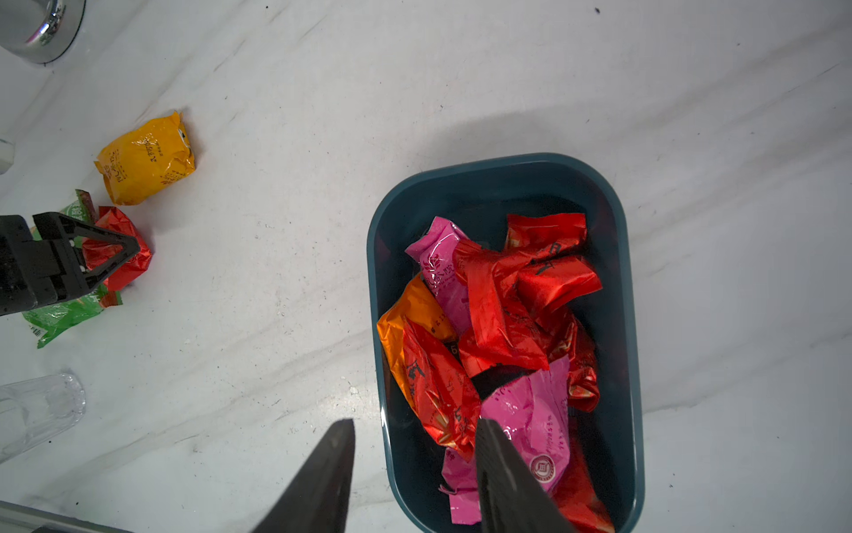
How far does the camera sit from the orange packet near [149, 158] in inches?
11.8 in.
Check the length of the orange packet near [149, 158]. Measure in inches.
3.9 in.
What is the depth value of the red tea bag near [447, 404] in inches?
7.3 in.
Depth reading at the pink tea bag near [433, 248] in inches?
9.0 in.
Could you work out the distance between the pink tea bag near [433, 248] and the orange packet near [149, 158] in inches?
11.9 in.
